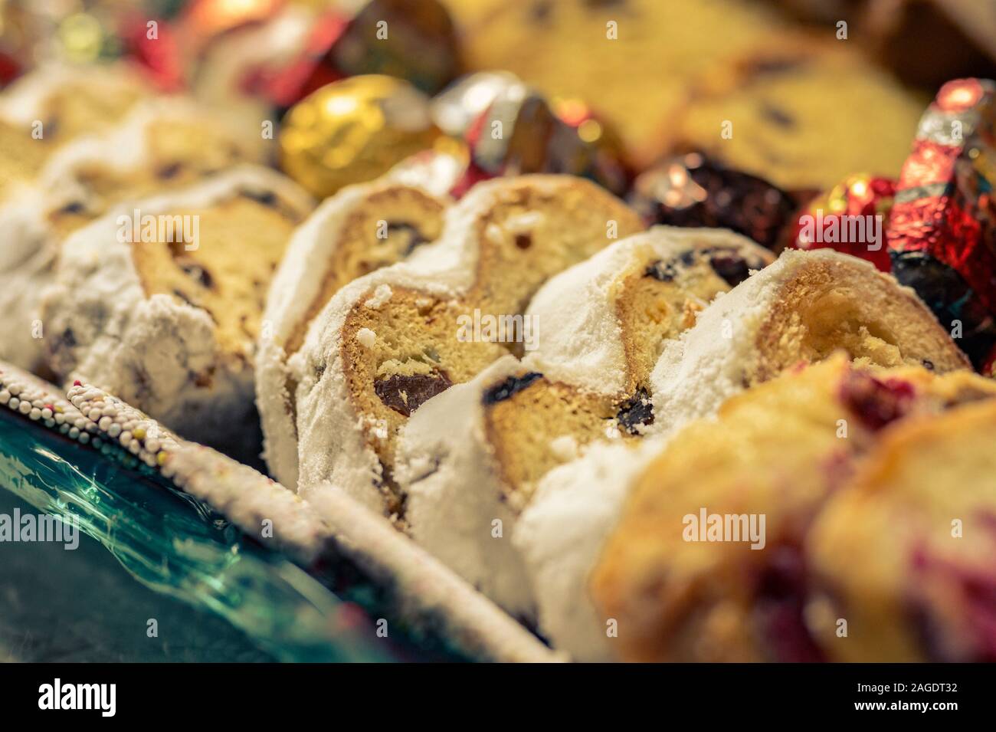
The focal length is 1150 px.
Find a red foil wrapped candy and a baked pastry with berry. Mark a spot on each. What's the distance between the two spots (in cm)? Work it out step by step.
Red foil wrapped candy: pixel (850, 220), depth ≈ 22.7 cm
Baked pastry with berry: pixel (555, 393), depth ≈ 19.0 cm
Gap across the image ≈ 6.9 cm
Depth gap = 22.7 − 19.0 = 3.7 cm
Total distance = √(gap across the image² + depth gap²) = √(6.9² + 3.7²) = 7.8 cm
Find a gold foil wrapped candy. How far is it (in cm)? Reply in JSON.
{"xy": [354, 132], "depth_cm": 28.7}
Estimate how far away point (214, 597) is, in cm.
17.9
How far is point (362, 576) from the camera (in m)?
0.170
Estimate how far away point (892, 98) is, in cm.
30.6
